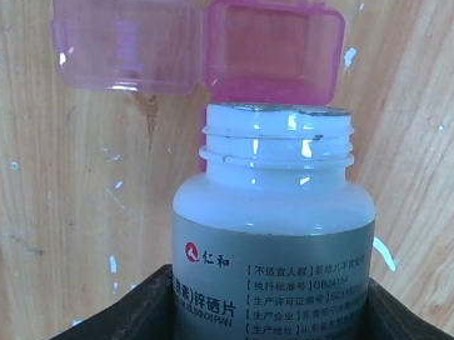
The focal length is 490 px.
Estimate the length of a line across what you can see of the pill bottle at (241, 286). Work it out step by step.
True size ≈ 4.5 cm
Edge pixels: (173, 285), (365, 289)
Size in the image = √((365 − 173)² + (289 − 285)²) = 192 px
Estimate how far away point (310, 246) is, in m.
0.102
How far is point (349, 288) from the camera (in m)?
0.111
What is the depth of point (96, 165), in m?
0.183
